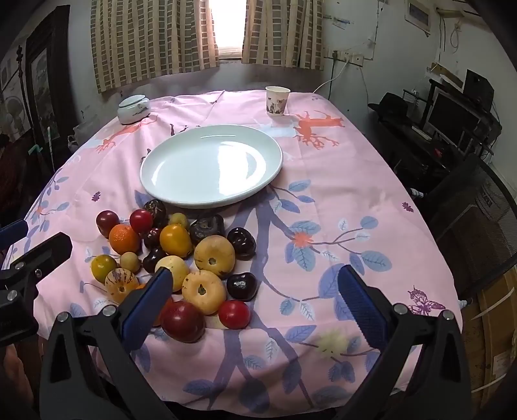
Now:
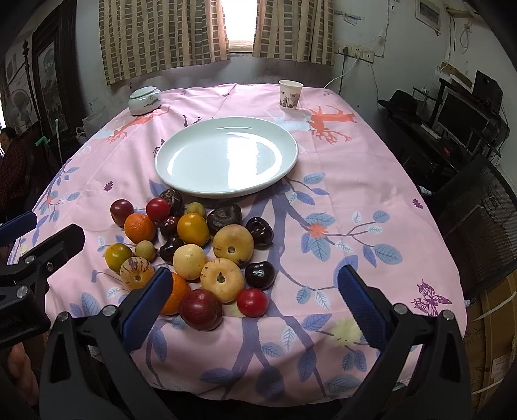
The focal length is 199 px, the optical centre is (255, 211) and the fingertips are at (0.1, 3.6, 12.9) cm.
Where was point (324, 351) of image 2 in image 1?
[309, 363]
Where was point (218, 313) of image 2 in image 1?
[199, 325]
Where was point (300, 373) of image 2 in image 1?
[284, 385]
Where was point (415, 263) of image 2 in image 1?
[406, 269]
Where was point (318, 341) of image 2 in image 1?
[302, 353]
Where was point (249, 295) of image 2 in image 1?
[230, 307]
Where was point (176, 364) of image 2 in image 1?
[160, 375]
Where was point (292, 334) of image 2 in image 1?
[275, 346]
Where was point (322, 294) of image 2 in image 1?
[307, 305]
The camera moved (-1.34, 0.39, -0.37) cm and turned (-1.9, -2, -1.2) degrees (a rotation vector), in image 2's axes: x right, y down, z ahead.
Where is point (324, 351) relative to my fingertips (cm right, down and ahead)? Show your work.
Match in image 1: (309, 363)
Lens distortion: too large to triangulate
Depth by eye ≈ 14.2 cm
Right of the camera ≈ 6.4 cm
Down from the camera ≈ 13.0 cm
From the fingertips = (right, down, depth) - fingertips = (6.4, 13.0, 14.2) - (0.1, 3.6, 12.9) = (6.3, 9.4, 1.3) cm
If I closed now, would that point be between the fingertips? no
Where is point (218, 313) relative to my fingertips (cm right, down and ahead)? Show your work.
Match in image 1: (199, 325)
Lens distortion: too large to triangulate
Depth by eye ≈ 15.8 cm
Right of the camera ≈ -3.3 cm
Down from the camera ≈ 9.0 cm
From the fingertips = (right, down, depth) - fingertips = (-3.3, 9.0, 15.8) - (0.1, 3.6, 12.9) = (-3.4, 5.4, 2.9) cm
If I closed now, would that point be between the fingertips? no
